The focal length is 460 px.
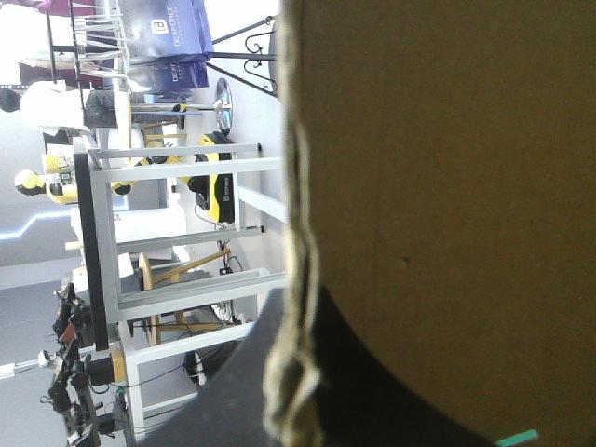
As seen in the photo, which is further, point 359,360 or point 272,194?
point 272,194

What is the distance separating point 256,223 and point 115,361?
1.447 m

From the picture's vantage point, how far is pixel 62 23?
6.674 ft

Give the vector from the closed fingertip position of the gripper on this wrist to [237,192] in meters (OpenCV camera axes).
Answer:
(-0.412, -0.093, 3.168)

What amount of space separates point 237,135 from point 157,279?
1.246 meters

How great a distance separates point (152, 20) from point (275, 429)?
216.5cm

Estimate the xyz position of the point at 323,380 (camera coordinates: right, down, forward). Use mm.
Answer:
(5, 29, 76)

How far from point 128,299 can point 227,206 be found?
1399 mm

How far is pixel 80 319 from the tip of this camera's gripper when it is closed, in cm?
230.6

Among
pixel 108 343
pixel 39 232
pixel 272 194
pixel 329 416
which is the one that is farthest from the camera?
pixel 39 232

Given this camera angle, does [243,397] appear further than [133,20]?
No

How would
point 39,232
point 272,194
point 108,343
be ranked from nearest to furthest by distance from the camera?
point 108,343 < point 272,194 < point 39,232

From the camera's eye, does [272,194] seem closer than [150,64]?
No

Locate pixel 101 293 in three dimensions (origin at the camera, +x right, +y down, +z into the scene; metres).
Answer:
(-0.750, 0.363, 1.808)

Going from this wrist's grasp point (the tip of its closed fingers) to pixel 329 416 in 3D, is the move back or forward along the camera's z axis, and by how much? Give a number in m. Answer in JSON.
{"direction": "back", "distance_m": 0.055}

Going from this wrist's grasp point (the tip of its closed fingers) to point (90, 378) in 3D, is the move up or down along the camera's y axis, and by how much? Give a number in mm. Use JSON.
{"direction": "down", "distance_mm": 708}

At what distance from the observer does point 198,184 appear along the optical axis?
360.3 centimetres

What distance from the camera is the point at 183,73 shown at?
2118 mm

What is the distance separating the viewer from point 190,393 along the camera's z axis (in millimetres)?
2363

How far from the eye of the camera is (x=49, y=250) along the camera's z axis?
4.979 metres

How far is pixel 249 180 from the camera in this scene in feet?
10.482

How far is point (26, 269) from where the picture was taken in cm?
490.5

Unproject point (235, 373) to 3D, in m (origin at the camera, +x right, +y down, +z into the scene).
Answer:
(-0.010, 0.029, 0.078)

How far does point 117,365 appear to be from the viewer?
195.0cm

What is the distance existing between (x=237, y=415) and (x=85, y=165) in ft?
5.808

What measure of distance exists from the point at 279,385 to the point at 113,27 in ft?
7.391

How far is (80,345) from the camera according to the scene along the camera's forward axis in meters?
2.028
